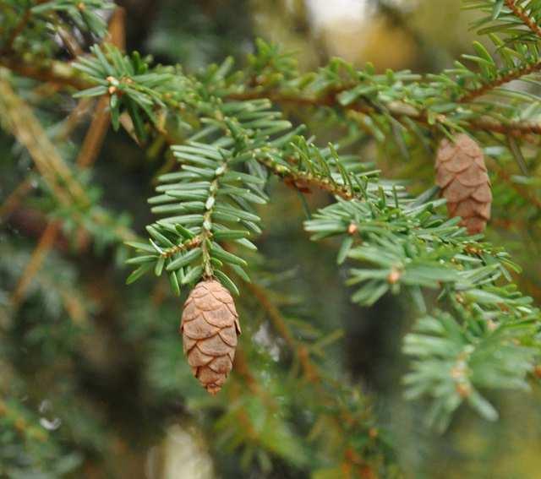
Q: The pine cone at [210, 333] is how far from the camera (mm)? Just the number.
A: 202
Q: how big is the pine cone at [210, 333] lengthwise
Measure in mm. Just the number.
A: 22
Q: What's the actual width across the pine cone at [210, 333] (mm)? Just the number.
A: 11
